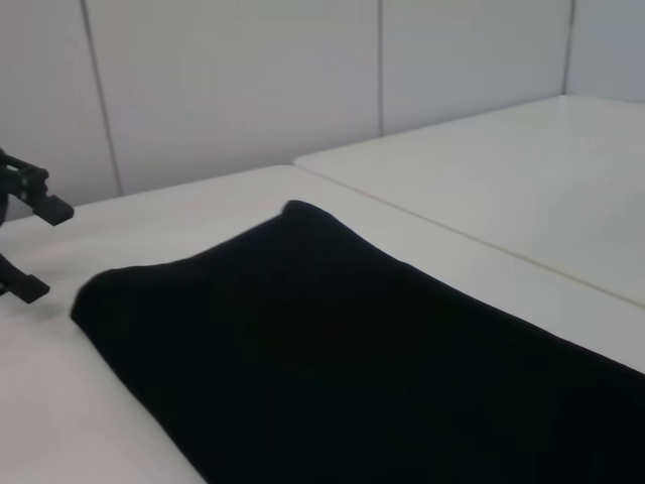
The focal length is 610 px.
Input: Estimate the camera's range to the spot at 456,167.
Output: Somewhere near 77.5 cm.
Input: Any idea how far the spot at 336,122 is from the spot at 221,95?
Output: 18.8 cm
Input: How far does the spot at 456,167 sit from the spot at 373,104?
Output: Best guess: 23.4 cm.
